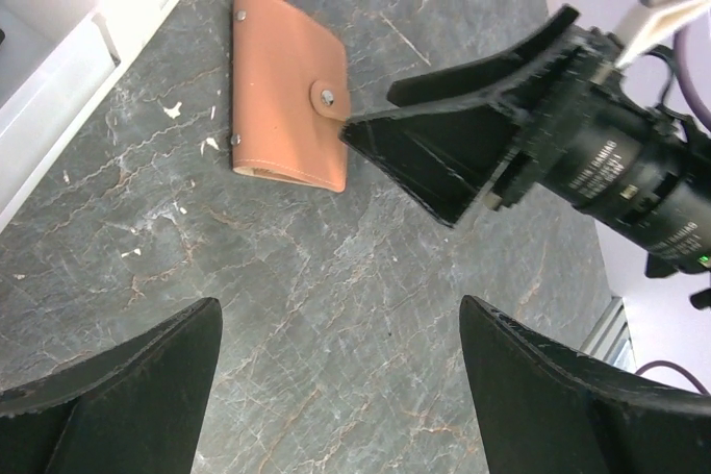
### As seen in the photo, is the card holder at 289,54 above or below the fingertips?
Above

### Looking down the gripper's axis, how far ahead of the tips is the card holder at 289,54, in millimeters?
175 mm

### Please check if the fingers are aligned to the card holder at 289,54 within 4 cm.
Yes

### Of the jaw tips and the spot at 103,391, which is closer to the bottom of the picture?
The spot at 103,391

